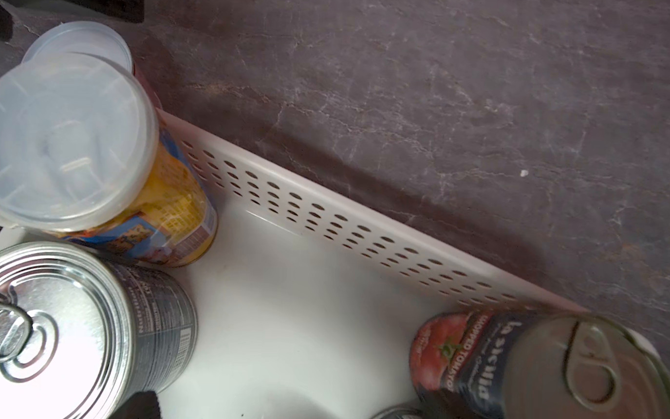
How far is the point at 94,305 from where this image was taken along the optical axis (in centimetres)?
12.4

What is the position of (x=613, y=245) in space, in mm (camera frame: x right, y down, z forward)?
(221, 28, 300)

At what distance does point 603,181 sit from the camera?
315 millimetres

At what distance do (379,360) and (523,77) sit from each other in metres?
0.27

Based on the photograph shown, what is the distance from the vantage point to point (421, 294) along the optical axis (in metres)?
0.26

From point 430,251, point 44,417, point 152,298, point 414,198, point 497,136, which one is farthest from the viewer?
point 497,136

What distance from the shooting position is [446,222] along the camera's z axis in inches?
11.11

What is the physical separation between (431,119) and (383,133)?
0.04m

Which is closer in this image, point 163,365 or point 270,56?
point 163,365

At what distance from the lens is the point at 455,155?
0.30 metres

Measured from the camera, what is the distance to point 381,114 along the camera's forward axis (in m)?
0.30

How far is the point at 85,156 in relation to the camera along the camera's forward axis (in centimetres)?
10.7

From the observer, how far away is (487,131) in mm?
311

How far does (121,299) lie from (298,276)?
0.451ft

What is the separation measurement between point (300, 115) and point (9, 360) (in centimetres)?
24.1

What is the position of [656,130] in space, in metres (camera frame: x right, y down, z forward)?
(0.278, -0.063, 0.337)

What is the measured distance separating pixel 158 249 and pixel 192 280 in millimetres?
59

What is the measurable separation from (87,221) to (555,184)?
0.34m

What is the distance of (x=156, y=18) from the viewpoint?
0.29 meters

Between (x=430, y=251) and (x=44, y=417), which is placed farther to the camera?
(x=430, y=251)

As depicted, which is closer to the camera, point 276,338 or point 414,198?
point 276,338

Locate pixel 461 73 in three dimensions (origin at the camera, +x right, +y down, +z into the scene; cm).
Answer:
(11.1, -11.4, 32.3)

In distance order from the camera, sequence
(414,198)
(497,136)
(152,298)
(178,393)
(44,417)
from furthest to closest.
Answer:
(497,136)
(414,198)
(178,393)
(152,298)
(44,417)
